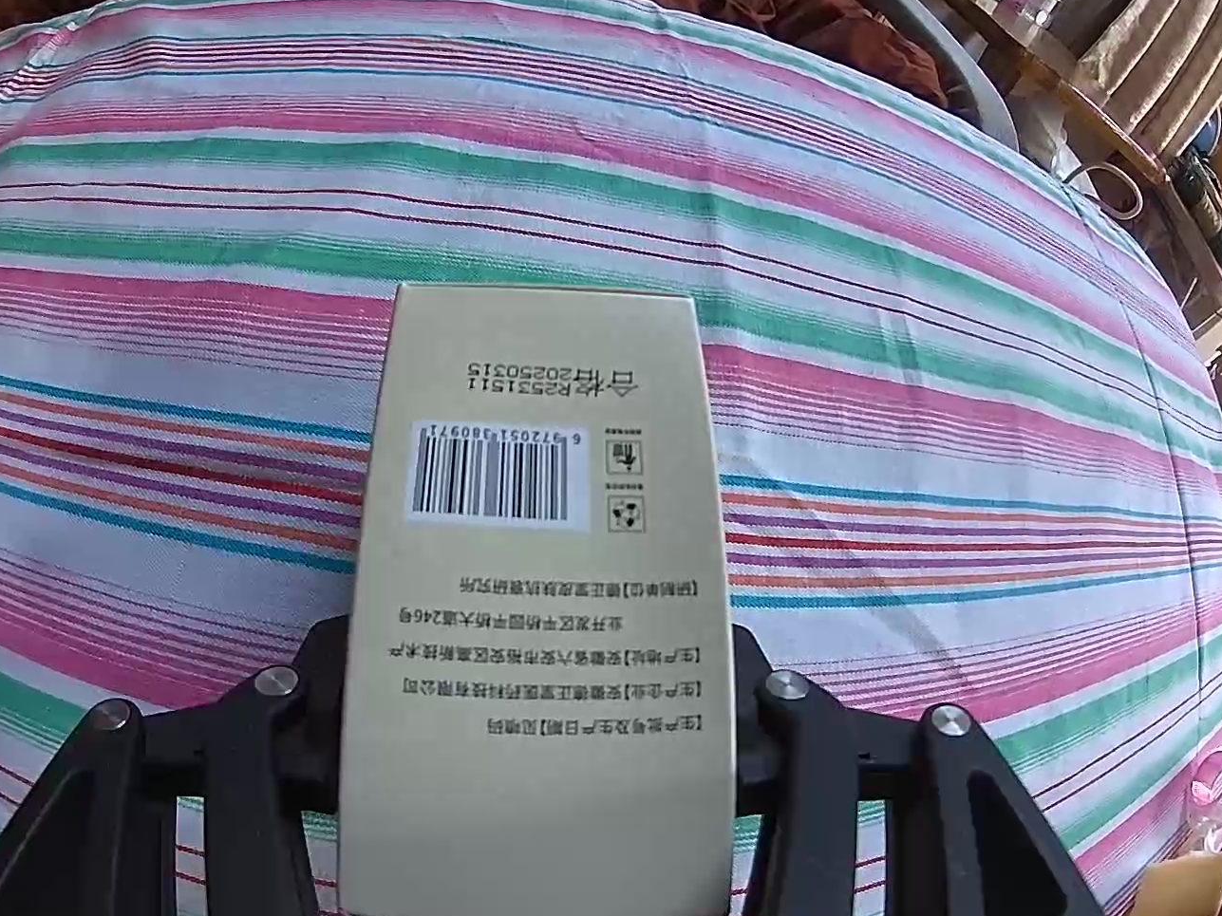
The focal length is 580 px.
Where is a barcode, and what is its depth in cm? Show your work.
Location: (487, 475)
Opposite edges: (412, 470), (584, 479)
Size in the image = sqrt((584 - 412)**2 + (479 - 470)**2) = 172 px
True size ~ 2.4 cm
Depth = focal length * true size / size in the image = 580 * 2.4 / 172 = 8.1 cm
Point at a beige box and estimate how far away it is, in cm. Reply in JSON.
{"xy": [540, 698], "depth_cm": 6.8}
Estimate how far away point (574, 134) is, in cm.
19.0
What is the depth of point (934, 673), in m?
0.121
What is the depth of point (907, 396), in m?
0.161
